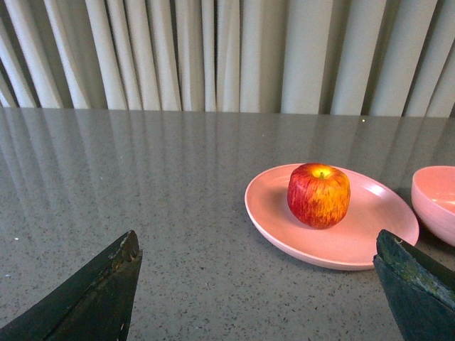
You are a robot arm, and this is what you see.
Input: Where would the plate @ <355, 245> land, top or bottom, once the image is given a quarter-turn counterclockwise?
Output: Top.
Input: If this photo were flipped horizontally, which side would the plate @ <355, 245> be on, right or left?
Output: Left.
